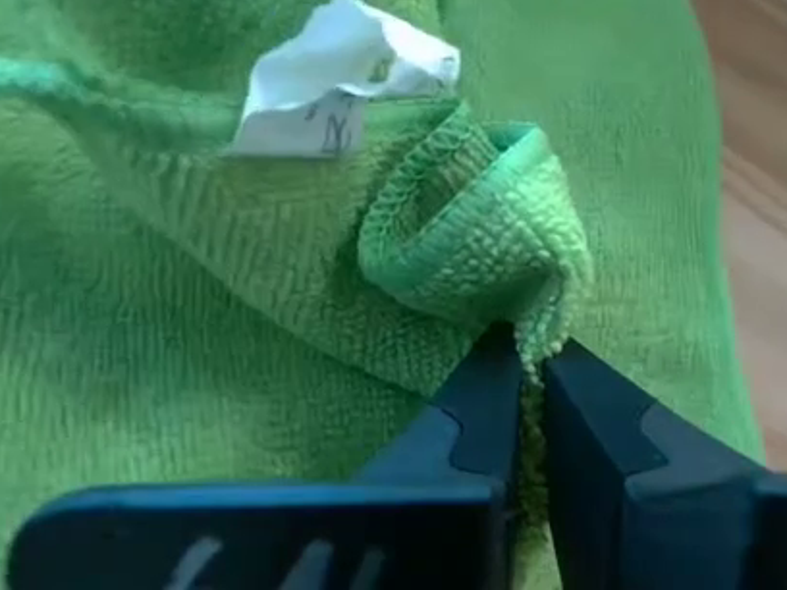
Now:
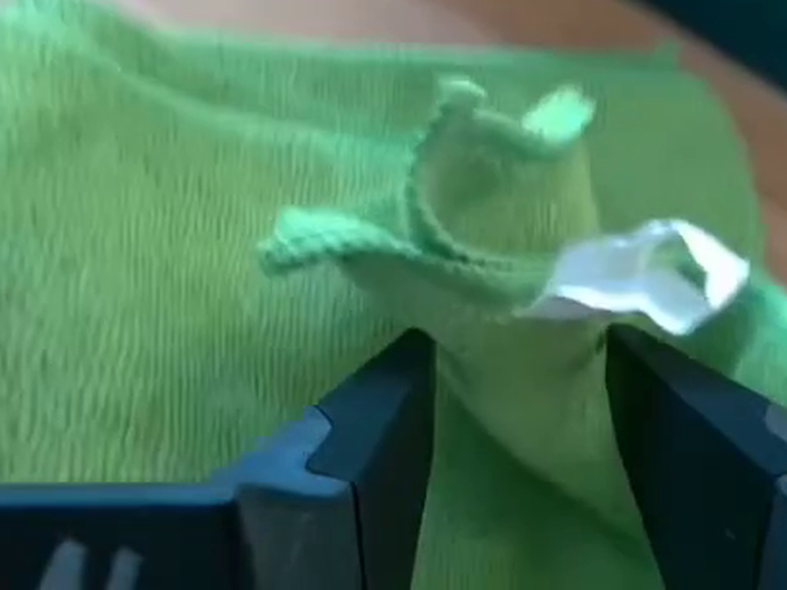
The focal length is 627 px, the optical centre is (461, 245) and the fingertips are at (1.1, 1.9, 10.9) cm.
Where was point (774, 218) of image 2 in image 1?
[754, 102]
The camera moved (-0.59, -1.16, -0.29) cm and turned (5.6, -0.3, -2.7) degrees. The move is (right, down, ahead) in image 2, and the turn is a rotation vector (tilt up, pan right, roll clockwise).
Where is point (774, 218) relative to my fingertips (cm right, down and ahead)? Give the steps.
Same point in image 1: (754, 102)
Lens distortion: small
Corrected for the turn = (754, 102) rotated by (-5.6, 0.3, 2.7) degrees = (758, 179)
Shift in y = 179 − 218 = -39 px
Pixels from centre = 179 − 245 = -66 px
Depth = (focal length × move down − pixels from centre × move ahead) ÷ shift = (627 × (-1.16) − (-66) × (-0.29)) ÷ (-39) = (-727.32 − 19.14) ÷ (-39) = -746.46 ÷ (-39) = 19.1 cm
Right of the camera = (x − centre x) × depth ÷ focal length = (774 − 461) × 19.1 ÷ 627 = 9.5 cm
Down from the camera = (y − centre y) × depth ÷ focal length = (218 − 245) × 19.1 ÷ 627 = -0.8 cm
Offset = (right, down, depth) − fingertips = (9.5, -0.8, 19.1) − (1.1, 1.9, 10.9) = (8.4, -2.7, 8.2) cm
Would closing now pinch that exact spot? no
